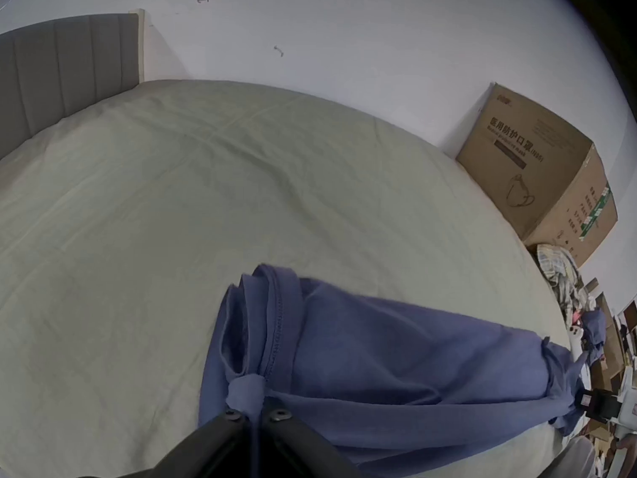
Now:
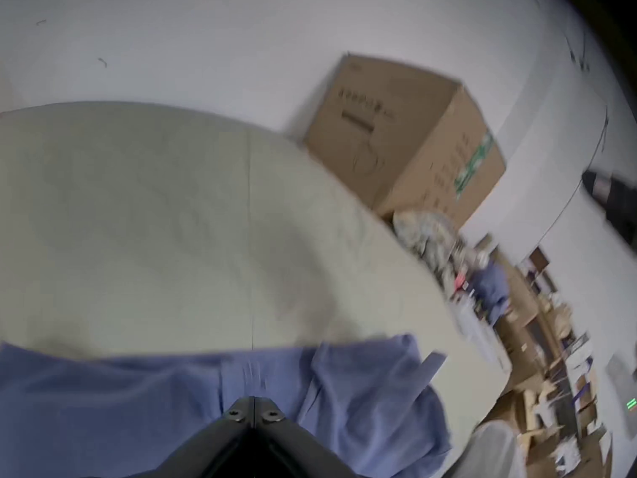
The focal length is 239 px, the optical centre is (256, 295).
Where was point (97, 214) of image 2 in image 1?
[397, 204]
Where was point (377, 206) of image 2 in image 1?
[525, 237]
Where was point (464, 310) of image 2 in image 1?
[577, 341]
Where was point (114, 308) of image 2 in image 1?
[451, 287]
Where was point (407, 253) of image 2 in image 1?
[545, 281]
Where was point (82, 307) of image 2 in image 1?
[434, 282]
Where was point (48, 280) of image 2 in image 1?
[400, 252]
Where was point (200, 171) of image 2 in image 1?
[429, 184]
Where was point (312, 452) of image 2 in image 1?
on the gripper
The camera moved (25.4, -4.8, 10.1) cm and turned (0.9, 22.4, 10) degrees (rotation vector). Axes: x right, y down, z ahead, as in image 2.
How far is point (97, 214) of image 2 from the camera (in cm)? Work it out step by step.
Same point in image 1: (397, 204)
Lens distortion: too large to triangulate
Estimated depth: about 24.8 cm
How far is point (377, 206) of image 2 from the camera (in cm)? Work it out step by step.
Same point in image 1: (525, 237)
Lens distortion: too large to triangulate
Estimated depth: about 60.8 cm
